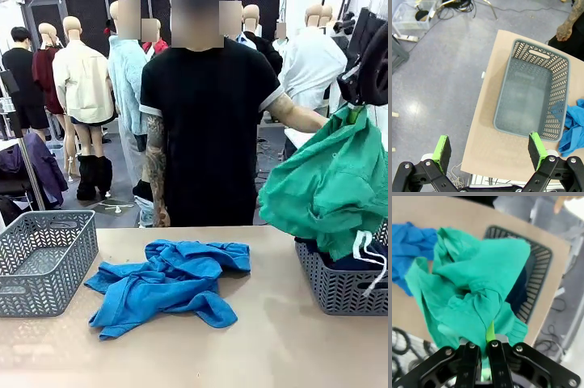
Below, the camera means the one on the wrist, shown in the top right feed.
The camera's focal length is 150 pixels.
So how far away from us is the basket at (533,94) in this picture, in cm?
Looks like 54.5 centimetres.
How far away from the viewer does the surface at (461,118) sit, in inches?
About 53.0 inches.
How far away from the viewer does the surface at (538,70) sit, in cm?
Maybe 56.4 centimetres.
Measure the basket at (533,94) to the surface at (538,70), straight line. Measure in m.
About 0.103 metres.
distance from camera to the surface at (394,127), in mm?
1259 millimetres from the camera.
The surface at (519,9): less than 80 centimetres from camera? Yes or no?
no
